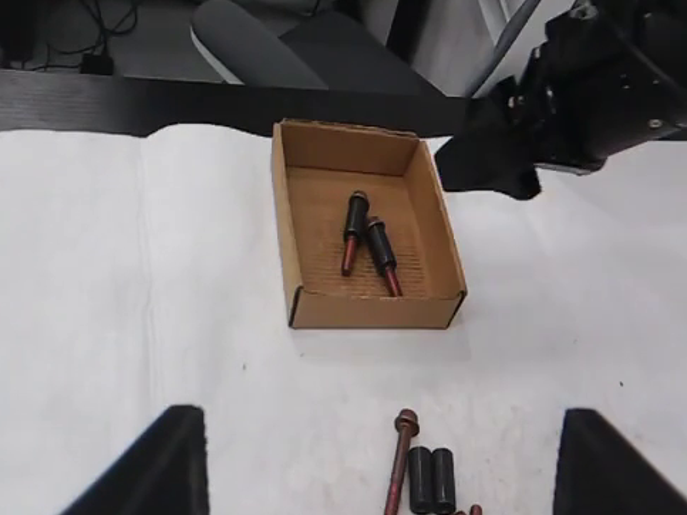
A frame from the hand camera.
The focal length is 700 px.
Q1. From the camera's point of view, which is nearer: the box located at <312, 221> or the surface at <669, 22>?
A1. surface at <669, 22>

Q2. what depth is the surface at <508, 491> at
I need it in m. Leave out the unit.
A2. 0.444

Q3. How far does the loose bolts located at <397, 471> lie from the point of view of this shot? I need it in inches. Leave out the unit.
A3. 16.8

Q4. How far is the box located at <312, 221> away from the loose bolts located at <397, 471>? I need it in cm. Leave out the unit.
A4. 19.9

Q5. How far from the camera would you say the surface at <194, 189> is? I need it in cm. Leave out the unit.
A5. 53.3

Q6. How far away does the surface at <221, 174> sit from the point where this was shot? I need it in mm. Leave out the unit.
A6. 546

